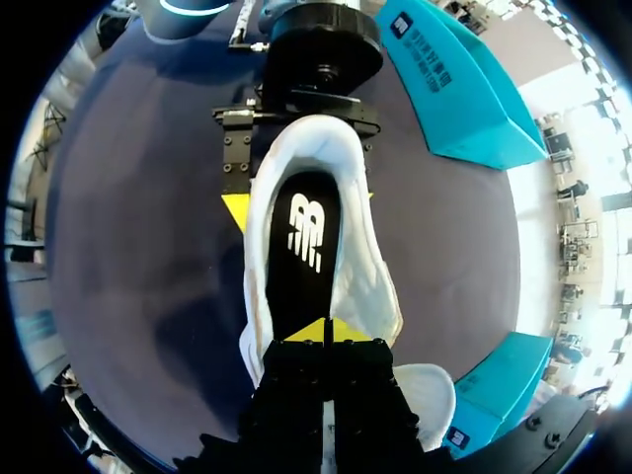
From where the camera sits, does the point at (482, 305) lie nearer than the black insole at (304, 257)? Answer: no
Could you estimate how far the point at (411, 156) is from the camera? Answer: 25.1 centimeters, roughly.
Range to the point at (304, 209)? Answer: 15.8 centimeters.
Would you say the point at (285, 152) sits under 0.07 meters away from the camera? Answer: no
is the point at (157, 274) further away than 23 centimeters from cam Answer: no
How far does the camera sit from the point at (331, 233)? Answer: The depth is 16.1 centimeters.
